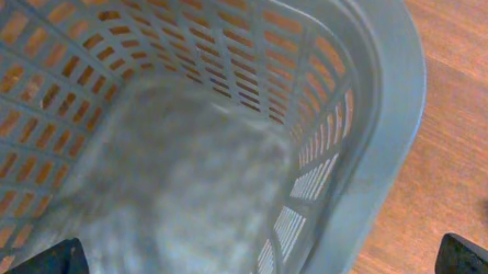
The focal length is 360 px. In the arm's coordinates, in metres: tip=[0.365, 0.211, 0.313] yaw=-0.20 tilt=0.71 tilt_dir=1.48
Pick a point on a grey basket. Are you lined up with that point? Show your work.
Grey basket: pixel (59, 13)
Spot straight below the gripper: (288, 229)
Gap right in the image ≈ -0.191 m
Gap up in the image ≈ 0.180 m
Image right, in the arm's axes = (cos(yaw), sin(yaw)) = (cos(-0.20), sin(-0.20)) = (0.980, -0.199)
Image up, in the arm's axes = (-sin(yaw), cos(yaw)) = (0.199, 0.980)
Move = gap right × image right + gap up × image up = -0.191 × (0.980, -0.199) + 0.180 × (0.199, 0.980) = (-0.151, 0.214) m
Goal = tip + move = (0.365, 0.211) + (-0.151, 0.214) = (0.214, 0.425) m
Length of the move = √((-0.151)² + 0.214²) = 0.262 m
Lined up (within 0.02 m)? 0.262 ≥ 0.02, so no
